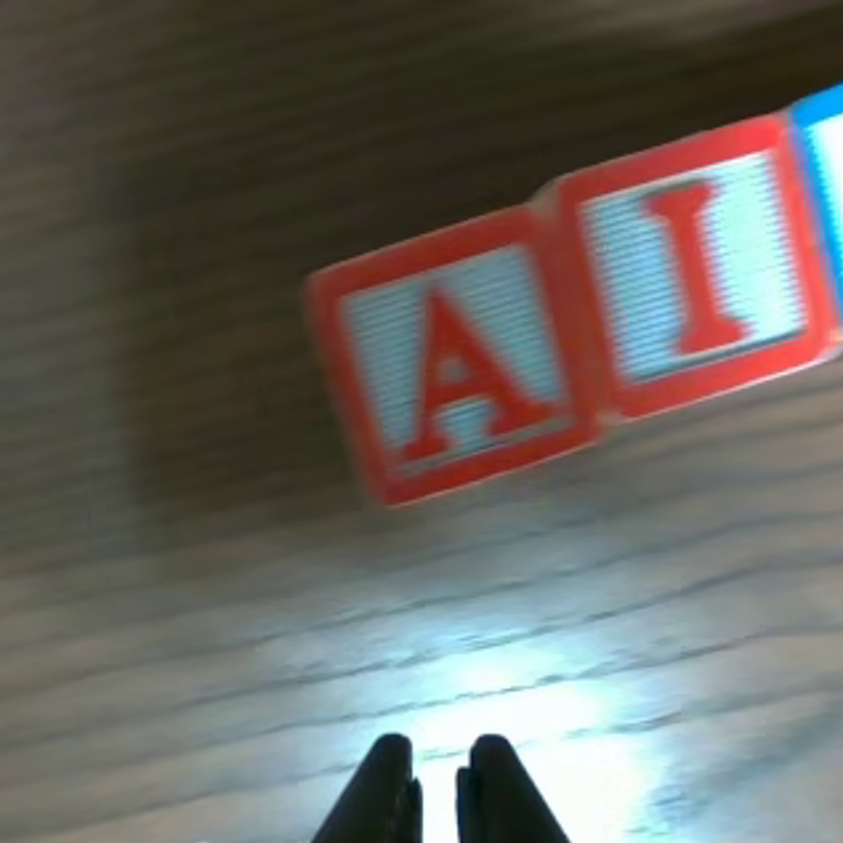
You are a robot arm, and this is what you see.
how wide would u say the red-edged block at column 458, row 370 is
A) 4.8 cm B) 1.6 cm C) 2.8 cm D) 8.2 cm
C
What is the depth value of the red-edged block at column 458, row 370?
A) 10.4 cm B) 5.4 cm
A
